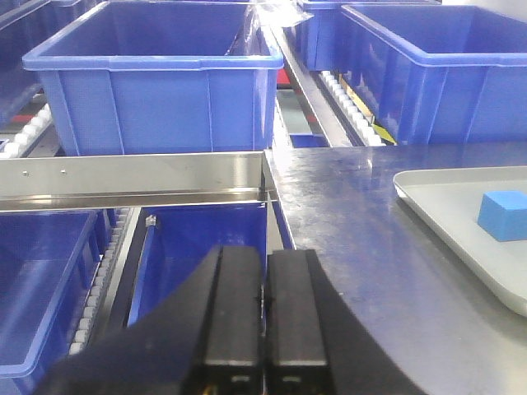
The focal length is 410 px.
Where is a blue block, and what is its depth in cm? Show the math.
Pixel: (504, 216)
Edge pixels: (501, 191), (501, 241)
Size in pixels = 241 − 191 = 50 px
Physical size ≈ 4.8 cm
Depth = focal length × physical size / size in pixels = 410 × 4.8 / 50 = 39.4 cm
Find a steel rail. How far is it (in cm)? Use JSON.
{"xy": [132, 176], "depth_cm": 63.8}
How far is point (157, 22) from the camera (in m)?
0.96
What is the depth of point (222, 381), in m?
0.07
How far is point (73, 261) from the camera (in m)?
0.96
